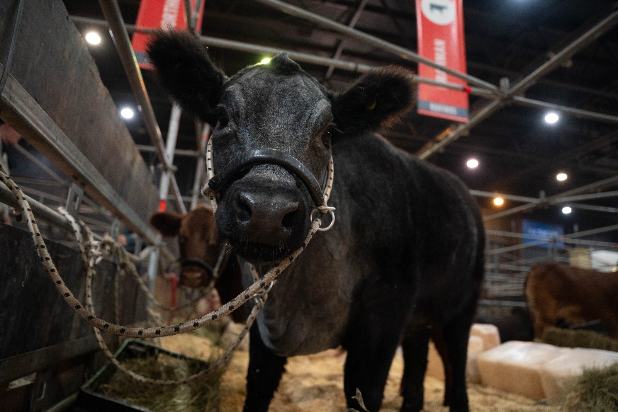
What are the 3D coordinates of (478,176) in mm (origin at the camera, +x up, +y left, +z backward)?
(1416, -8138, -17672)

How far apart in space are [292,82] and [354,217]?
89 centimetres

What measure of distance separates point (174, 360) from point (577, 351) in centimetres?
375

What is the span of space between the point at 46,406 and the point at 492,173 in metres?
19.4

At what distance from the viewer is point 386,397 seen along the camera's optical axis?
4.10m

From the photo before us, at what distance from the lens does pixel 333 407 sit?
3078 millimetres

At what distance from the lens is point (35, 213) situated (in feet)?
5.42

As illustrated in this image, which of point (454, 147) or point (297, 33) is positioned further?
point (454, 147)

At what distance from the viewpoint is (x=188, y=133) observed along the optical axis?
1571 centimetres

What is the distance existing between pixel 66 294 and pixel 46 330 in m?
0.79

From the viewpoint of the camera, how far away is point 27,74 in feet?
4.62

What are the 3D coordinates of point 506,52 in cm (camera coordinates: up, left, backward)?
(429, -553, -1030)

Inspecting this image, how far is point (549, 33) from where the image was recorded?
9.23 metres

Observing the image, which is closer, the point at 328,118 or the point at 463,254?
the point at 328,118

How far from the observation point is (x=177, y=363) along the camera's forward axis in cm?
292

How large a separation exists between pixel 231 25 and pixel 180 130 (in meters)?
6.93

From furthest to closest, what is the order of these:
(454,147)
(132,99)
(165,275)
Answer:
(454,147)
(132,99)
(165,275)

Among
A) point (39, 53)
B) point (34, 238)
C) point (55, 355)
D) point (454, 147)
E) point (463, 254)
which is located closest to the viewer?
point (34, 238)

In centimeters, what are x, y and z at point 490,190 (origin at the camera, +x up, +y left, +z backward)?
(79, -912, -1850)

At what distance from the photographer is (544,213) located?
64.4 feet

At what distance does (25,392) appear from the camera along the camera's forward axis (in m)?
1.70

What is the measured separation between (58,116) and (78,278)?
962 mm

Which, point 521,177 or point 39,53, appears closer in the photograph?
point 39,53
